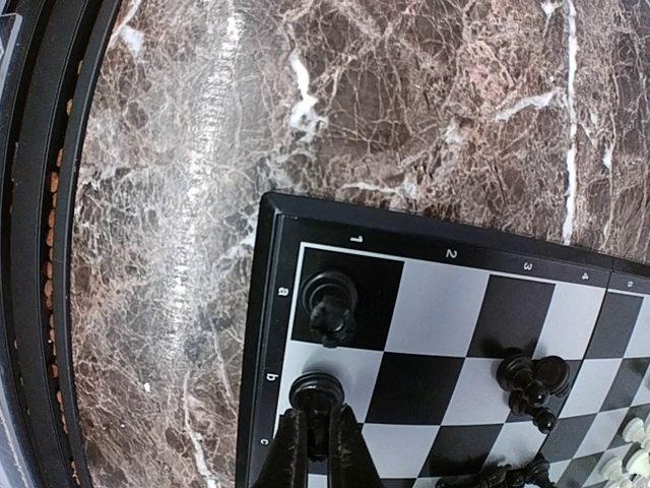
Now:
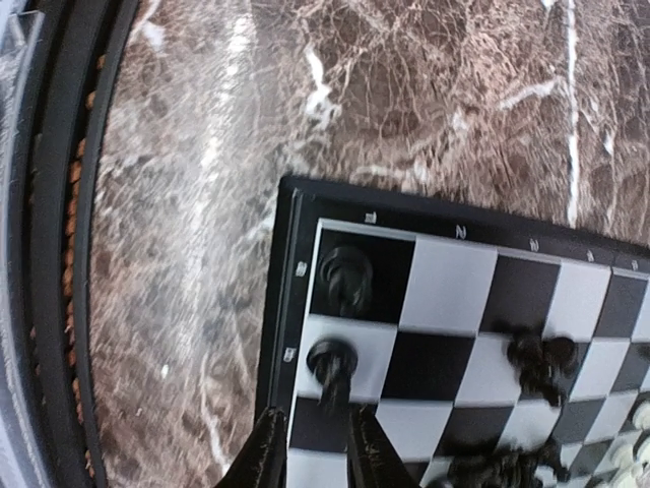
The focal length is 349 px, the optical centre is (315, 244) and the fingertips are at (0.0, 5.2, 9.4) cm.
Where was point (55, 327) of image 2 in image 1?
[37, 340]
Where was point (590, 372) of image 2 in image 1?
[581, 390]
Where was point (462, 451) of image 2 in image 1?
[449, 470]
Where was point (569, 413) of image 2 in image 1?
[558, 430]
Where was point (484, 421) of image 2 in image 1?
[472, 439]
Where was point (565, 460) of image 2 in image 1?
[553, 476]
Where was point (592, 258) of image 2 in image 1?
[586, 277]
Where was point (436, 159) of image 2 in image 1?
[427, 174]
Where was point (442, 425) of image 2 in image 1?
[428, 445]
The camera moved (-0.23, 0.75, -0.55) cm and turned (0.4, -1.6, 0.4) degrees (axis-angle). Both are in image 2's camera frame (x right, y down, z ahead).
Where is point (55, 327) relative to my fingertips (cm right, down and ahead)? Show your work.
In image 1: (37, 340)
Lens distortion: too large to triangulate
Depth ≈ 13.9 cm
Right of the camera ≈ -13.2 cm
Down from the camera ≈ 4.2 cm
From the fingertips = (right, down, depth) - fingertips = (-13.2, 4.2, 13.9) - (0.0, 5.2, 9.4) = (-13.2, -1.0, 4.5) cm
Is that point where the fingertips would close? no
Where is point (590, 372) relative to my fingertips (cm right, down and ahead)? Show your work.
In image 1: (581, 390)
Lens distortion: too large to triangulate
Depth ≈ 12.1 cm
Right of the camera ≈ 13.0 cm
Down from the camera ≈ 6.0 cm
From the fingertips = (right, down, depth) - fingertips = (13.0, 6.0, 12.1) - (0.0, 5.2, 9.4) = (13.0, 0.8, 2.7) cm
Is that point where the fingertips would close? no
